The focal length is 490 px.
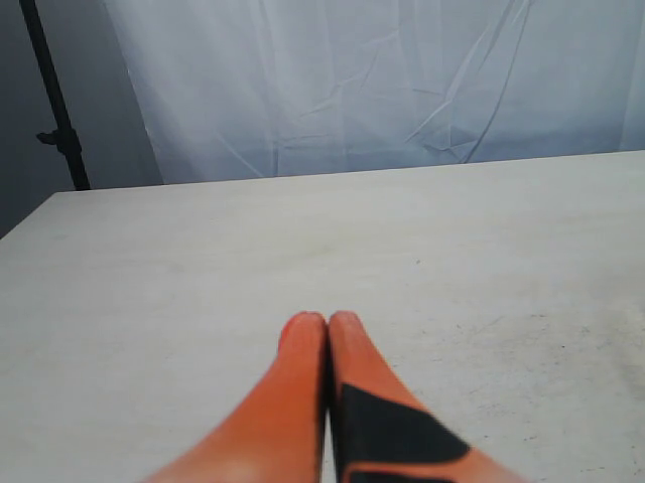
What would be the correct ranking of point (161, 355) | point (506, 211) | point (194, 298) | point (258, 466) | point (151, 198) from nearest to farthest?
1. point (258, 466)
2. point (161, 355)
3. point (194, 298)
4. point (506, 211)
5. point (151, 198)

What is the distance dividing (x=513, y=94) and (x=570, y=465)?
502 millimetres

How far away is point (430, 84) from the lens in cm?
66.2

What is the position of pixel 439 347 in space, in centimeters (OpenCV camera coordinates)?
(8.8, 9.5, 36.9)

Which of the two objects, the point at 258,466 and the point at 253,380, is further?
the point at 253,380

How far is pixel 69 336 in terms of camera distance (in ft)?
1.356

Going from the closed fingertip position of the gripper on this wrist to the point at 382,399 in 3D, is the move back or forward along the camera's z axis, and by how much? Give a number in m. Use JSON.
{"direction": "back", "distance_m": 0.041}

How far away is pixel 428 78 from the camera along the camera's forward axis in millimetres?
659

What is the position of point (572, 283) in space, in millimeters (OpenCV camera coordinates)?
(212, 54, 422)

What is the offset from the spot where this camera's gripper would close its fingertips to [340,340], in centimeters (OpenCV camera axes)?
(0.2, -0.8, -2.0)

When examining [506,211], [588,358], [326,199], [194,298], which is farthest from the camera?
[326,199]

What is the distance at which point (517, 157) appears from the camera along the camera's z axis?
705mm

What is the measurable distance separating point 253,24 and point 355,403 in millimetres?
622

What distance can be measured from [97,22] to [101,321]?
40.5cm

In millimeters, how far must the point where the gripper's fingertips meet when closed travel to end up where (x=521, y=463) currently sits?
228

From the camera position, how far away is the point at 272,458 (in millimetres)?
63

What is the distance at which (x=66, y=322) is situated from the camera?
42.9cm

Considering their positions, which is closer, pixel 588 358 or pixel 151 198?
pixel 588 358

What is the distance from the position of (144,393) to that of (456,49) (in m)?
0.537

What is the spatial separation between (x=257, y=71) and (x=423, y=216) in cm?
29.9

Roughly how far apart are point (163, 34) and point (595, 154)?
573 millimetres

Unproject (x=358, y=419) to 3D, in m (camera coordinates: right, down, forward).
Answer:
(0.005, 0.029, 0.073)

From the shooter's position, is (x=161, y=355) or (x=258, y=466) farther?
(x=161, y=355)

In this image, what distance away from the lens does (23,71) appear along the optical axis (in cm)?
71.0

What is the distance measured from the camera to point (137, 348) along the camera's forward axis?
39.4 cm

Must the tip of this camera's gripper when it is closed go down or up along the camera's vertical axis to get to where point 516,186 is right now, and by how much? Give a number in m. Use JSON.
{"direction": "up", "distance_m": 0.070}

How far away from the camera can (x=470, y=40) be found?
0.635 m
